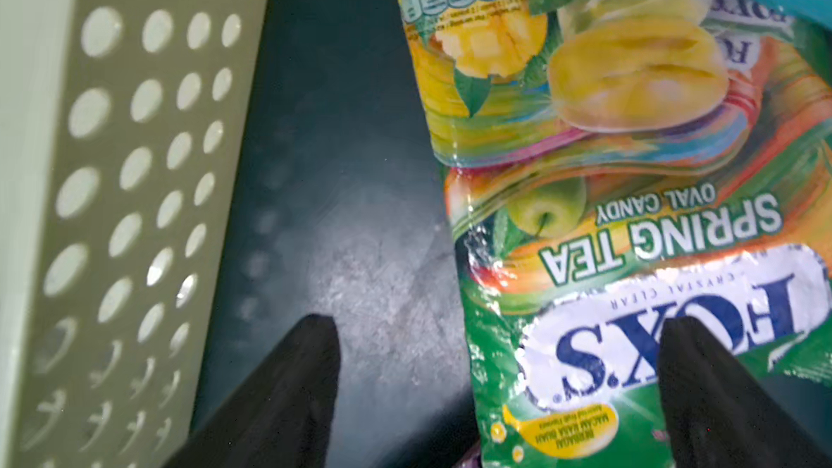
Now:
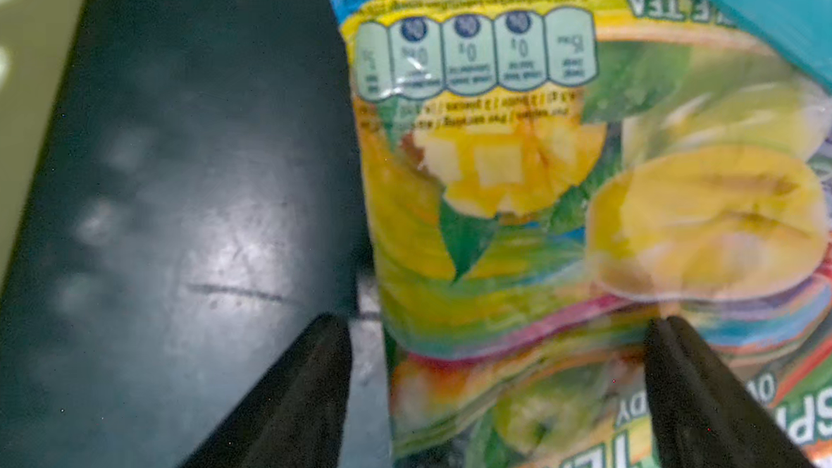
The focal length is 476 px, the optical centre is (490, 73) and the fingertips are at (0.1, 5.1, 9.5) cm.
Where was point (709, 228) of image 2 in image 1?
[635, 77]
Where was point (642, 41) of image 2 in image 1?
out of view
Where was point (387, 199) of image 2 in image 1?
[427, 76]
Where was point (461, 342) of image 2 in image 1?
[479, 156]
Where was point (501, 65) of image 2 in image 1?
out of view
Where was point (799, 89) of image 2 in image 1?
out of view
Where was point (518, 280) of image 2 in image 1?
[509, 118]
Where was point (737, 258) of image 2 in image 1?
[660, 96]
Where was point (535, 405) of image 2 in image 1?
[535, 203]
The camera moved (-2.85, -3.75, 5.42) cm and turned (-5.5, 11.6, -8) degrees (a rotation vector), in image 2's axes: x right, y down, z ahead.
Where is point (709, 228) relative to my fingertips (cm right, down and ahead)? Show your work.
Same point in image 1: (635, 77)
Lens distortion: small
Without the rotation = (635, 77) rotated by (5.5, -11.6, 8) degrees = (536, 45)
Shift in y = 45 - 228 = -183 px
Pixels from centre = 45 - 73 = -28 px
Depth = (focal length * move down - pixels from centre * move ahead) / shift = (476 * (-3.75) - (-28) * 5.42) / (-183) = (-1785 - (-151.76)) / (-183) = -1633.24 / (-183) = 8.9 cm
Right of the camera ~ 4.1 cm
Down from the camera ~ 2.7 cm
Offset = (right, down, depth) - fingertips = (4.1, 2.7, 8.9) - (0.1, 5.1, 9.5) = (4.0, -2.4, -0.6) cm
Between the fingers? no
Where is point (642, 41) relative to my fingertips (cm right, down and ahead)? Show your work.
Same point in image 1: out of view, so can't triangulate
Estimated depth ~ 8.3 cm
Right of the camera = (x - centre x) * depth / focal length = (642 - 490) * 8.3 / 476 = 2.7 cm
Down from the camera = (y - centre y) * depth / focal length = (41 - 73) * 8.3 / 476 = -0.6 cm
Offset = (right, down, depth) - fingertips = (2.7, -0.6, 8.3) - (0.1, 5.1, 9.5) = (2.6, -5.7, -1.2) cm
Between the fingers? no
